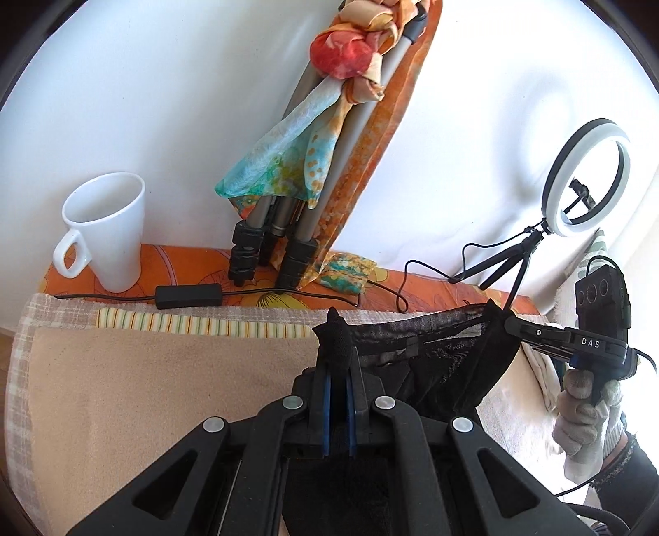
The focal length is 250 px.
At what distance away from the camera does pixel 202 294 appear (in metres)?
0.218

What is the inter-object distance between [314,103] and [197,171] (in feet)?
0.461

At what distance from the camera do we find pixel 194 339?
185 mm

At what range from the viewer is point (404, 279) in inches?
15.16

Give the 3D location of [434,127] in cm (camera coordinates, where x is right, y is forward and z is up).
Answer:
(10.8, 21.5, 16.7)

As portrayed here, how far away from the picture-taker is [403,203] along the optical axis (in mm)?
293

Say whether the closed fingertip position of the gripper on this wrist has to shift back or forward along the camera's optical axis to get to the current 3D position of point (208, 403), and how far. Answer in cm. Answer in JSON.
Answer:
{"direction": "forward", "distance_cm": 2.9}

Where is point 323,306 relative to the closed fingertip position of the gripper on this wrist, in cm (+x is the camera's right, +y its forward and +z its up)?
(-1.0, 14.9, 1.1)

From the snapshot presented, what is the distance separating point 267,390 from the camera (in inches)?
7.38

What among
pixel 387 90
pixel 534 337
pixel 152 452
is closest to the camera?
pixel 152 452

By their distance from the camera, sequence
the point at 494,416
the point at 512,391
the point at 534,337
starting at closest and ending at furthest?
1. the point at 534,337
2. the point at 494,416
3. the point at 512,391

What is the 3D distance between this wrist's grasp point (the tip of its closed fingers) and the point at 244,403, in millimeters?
98

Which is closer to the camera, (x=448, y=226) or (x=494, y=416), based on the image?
(x=494, y=416)

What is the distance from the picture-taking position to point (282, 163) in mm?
161

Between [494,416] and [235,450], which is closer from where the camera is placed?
[235,450]

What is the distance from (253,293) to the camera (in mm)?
247

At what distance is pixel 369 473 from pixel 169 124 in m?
0.324

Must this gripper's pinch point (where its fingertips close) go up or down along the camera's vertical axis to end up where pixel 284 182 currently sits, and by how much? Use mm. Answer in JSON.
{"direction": "up", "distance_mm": 112}

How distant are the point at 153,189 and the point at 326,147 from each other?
0.181 metres

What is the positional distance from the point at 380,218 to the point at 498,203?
0.210 m

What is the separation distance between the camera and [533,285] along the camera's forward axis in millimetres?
643

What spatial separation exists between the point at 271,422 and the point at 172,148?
23.2 centimetres

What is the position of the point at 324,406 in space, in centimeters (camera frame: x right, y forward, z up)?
(-0.3, 7.9, -4.1)

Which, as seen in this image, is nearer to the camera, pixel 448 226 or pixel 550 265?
pixel 448 226

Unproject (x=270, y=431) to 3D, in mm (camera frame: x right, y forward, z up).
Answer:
(-19, 65, -44)

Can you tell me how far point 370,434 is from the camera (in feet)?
0.225

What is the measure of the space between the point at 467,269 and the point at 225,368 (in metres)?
0.449
